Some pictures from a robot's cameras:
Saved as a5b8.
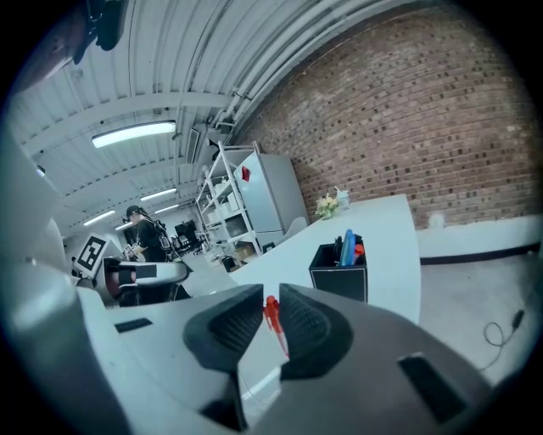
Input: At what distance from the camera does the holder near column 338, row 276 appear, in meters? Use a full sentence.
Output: The camera's distance to the holder near column 338, row 276 comes out to 0.17 m.
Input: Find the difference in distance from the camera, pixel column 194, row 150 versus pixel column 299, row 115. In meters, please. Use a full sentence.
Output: Pixel column 194, row 150 is farther from the camera than pixel column 299, row 115 by 1.01 m.
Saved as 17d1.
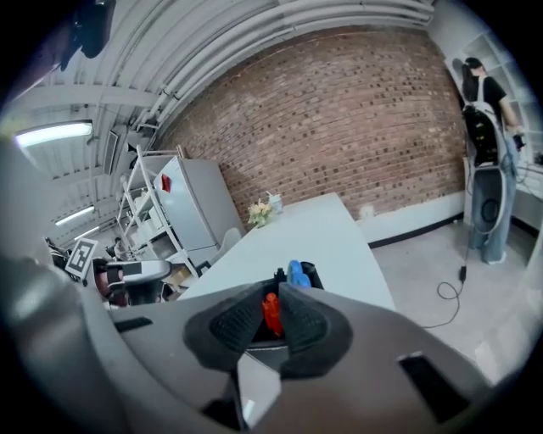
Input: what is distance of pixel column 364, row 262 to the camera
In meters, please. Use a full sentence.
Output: The estimated depth of pixel column 364, row 262 from the camera is 0.26 m.
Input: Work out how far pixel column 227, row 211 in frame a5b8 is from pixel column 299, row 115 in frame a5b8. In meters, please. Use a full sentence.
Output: Taking depth into account, pixel column 227, row 211 in frame a5b8 and pixel column 299, row 115 in frame a5b8 are 1.79 m apart.
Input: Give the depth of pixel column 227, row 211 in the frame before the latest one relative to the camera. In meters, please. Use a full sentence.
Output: Seen from the camera, pixel column 227, row 211 in the frame before the latest one lies at a depth of 2.15 m.
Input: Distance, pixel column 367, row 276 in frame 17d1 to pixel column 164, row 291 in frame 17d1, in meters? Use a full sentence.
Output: Pixel column 367, row 276 in frame 17d1 and pixel column 164, row 291 in frame 17d1 sit about 2.55 m from each other.
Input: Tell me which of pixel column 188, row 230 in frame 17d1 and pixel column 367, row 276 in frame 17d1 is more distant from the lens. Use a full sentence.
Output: Of pixel column 188, row 230 in frame 17d1 and pixel column 367, row 276 in frame 17d1, the one sitting further away is pixel column 188, row 230 in frame 17d1.
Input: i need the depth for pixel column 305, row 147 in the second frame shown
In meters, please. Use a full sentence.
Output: From where the picture was taken, pixel column 305, row 147 in the second frame shown is about 1.12 m away.
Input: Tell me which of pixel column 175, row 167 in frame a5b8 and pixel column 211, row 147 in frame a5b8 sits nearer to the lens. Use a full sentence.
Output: Checking pixel column 175, row 167 in frame a5b8 against pixel column 211, row 147 in frame a5b8, the one with less depth is pixel column 211, row 147 in frame a5b8.
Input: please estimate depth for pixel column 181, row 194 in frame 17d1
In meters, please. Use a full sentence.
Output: Measured from the camera, pixel column 181, row 194 in frame 17d1 is 0.98 m away.
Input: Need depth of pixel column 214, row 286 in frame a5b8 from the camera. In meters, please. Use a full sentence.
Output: Measured from the camera, pixel column 214, row 286 in frame a5b8 is 2.08 m away.
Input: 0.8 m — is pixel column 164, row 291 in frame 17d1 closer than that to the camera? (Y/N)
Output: N
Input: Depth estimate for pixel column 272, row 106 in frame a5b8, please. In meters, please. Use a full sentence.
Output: The estimated depth of pixel column 272, row 106 in frame a5b8 from the camera is 1.50 m.
